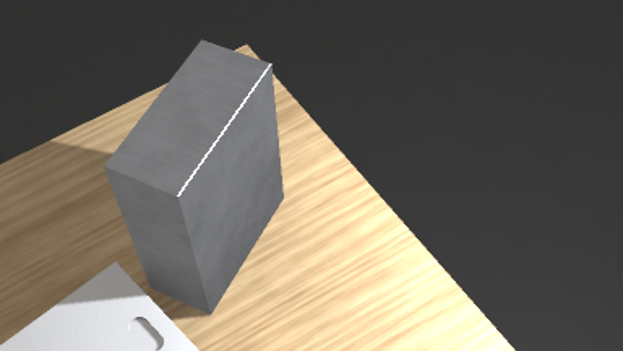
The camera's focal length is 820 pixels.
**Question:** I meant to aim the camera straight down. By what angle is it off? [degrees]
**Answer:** 37 deg

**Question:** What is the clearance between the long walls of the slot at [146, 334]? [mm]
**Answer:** 18 millimeters

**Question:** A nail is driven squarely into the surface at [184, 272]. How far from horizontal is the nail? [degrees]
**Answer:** 0 deg

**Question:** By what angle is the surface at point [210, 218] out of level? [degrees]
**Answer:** 90 deg

